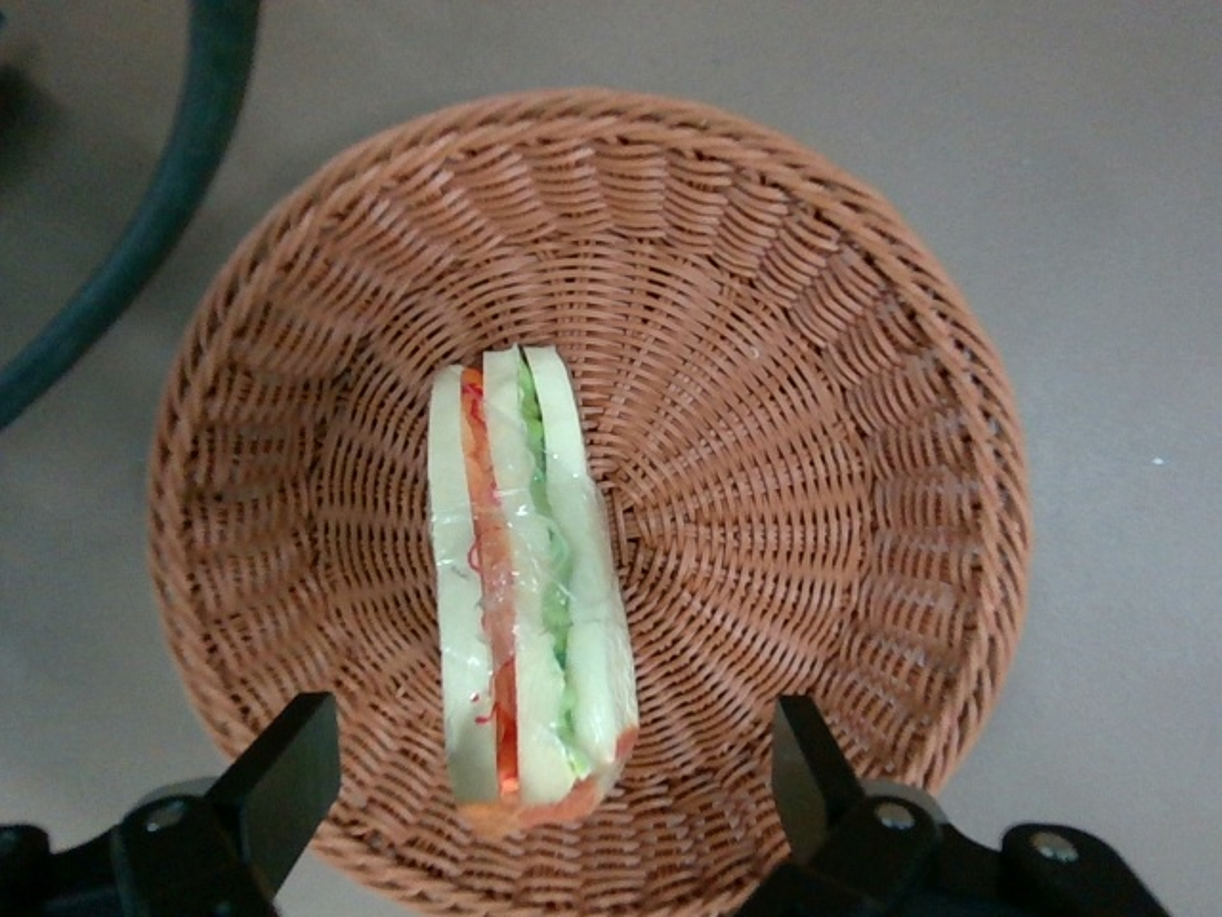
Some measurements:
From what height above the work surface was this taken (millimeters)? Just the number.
291

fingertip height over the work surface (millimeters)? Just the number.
138

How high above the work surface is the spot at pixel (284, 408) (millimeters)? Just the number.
23

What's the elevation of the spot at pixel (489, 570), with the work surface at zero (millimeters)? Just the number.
89

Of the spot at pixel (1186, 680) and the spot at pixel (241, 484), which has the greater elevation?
spot at pixel (241, 484)

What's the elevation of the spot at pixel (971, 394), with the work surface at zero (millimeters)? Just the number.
57

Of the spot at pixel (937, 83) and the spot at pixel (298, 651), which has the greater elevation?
spot at pixel (298, 651)

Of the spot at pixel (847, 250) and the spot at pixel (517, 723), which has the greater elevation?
spot at pixel (517, 723)

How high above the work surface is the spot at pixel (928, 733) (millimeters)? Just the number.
57

